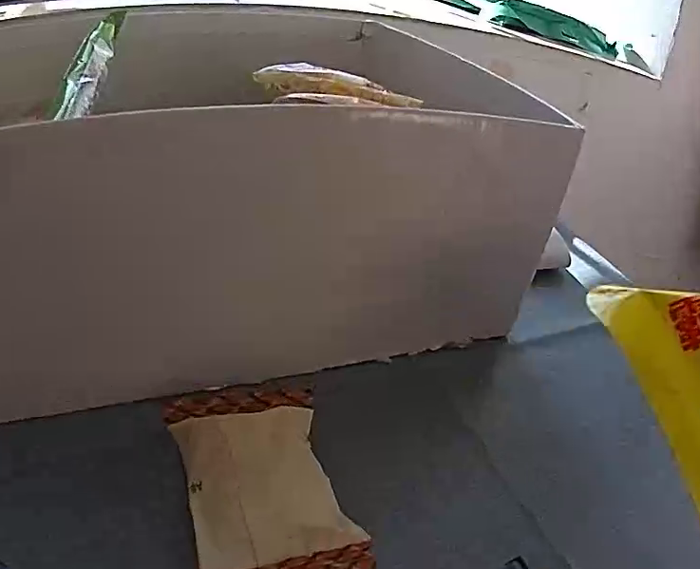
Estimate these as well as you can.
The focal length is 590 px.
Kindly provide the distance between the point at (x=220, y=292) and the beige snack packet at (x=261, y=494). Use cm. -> 7.2
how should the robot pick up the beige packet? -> pinch it gently across its narrow middle so the contents don't get crushed.
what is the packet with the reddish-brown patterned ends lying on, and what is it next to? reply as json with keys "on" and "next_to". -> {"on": "grey surface", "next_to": "big open box"}
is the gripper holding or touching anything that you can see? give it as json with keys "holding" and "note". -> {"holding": null, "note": "no gripper fingers are clearly visible, and nothing is plainly being held"}
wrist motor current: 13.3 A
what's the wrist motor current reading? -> 13.3 A
